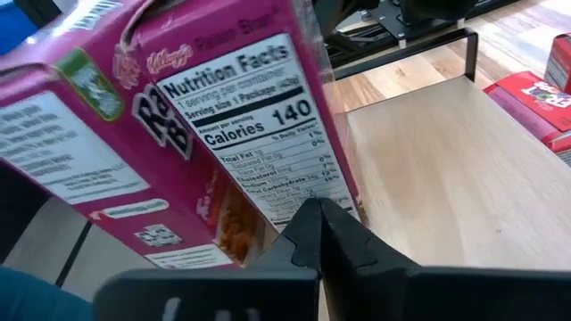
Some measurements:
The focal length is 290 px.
The distance from the camera to pixel <546, 144> comes out to 17.1 centimetres.
Measured from the camera, pixel <194, 251> is 12.3 centimetres away.
Between pixel <479, 185> and pixel <420, 151>, the more distant from the lens is pixel <420, 151>.
When pixel <510, 25> and pixel <415, 154> are compared by camera distance, the farther is pixel <510, 25>.
